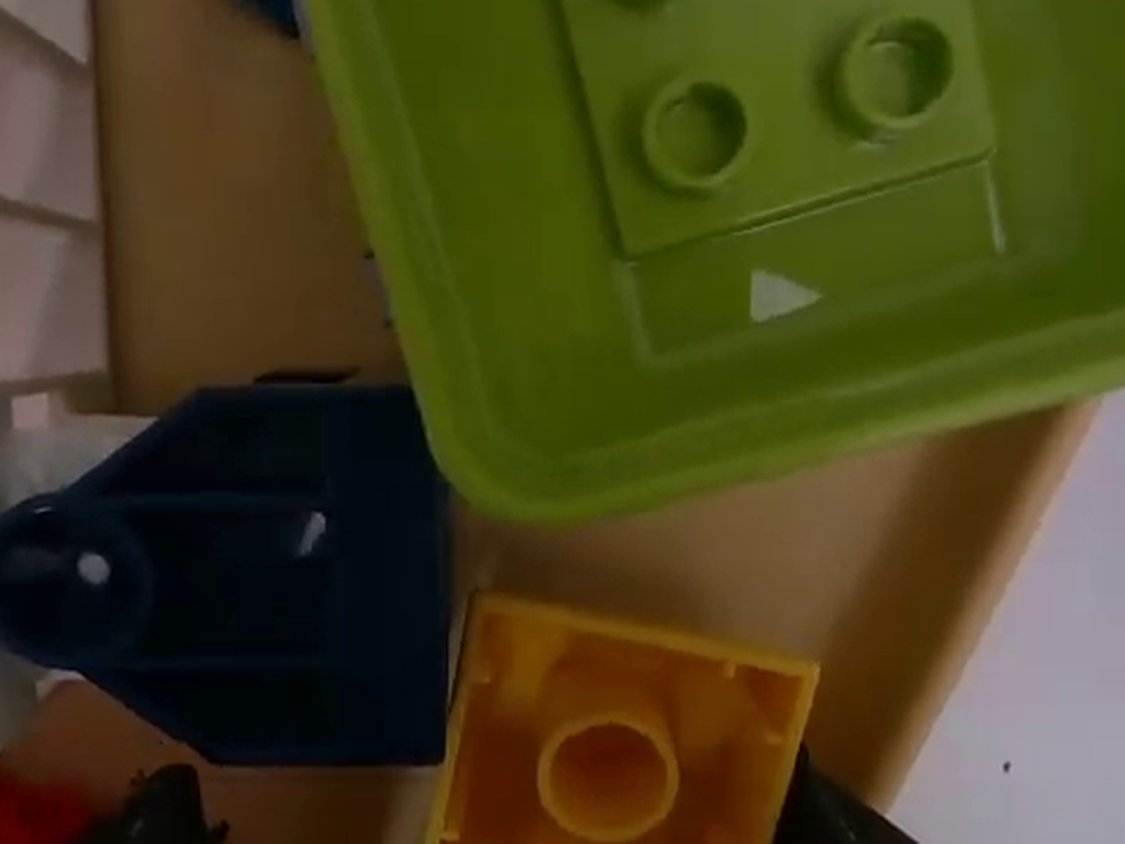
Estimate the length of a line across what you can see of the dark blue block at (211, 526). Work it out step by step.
Physical size ≈ 3.1 cm
Edge pixels: (211, 391), (211, 759)
Size in pixels = 759 - 391 = 368 px
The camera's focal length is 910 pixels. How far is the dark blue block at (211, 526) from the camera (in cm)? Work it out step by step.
Distance from the camera = focal length × physical size / size in pixels = 910 × 3.1 / 368 = 7.7 cm
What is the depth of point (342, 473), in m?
0.073
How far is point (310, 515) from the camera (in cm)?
7.4
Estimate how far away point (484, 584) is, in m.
0.104
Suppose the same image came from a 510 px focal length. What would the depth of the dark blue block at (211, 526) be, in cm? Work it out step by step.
Distance from the camera = focal length × physical size / size in pixels = 510 × 3.1 / 368 = 4.3 cm
